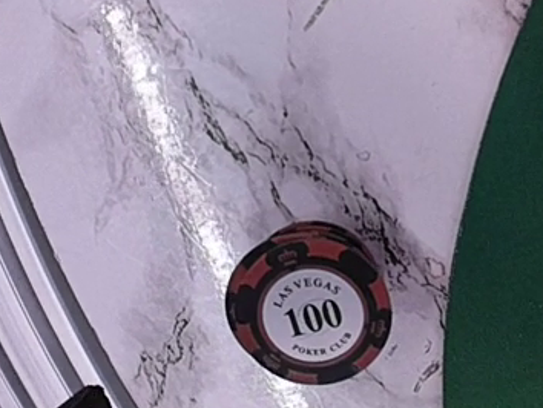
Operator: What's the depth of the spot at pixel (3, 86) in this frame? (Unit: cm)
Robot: about 16.7 centimetres
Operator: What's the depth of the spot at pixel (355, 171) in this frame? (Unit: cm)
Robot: about 15.3 centimetres
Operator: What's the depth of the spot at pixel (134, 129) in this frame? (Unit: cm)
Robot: about 16.1 centimetres
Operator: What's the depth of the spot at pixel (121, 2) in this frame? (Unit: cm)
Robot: about 15.5 centimetres
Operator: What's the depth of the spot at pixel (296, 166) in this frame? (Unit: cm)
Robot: about 15.5 centimetres
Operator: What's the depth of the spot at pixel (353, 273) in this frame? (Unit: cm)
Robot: about 12.7 centimetres
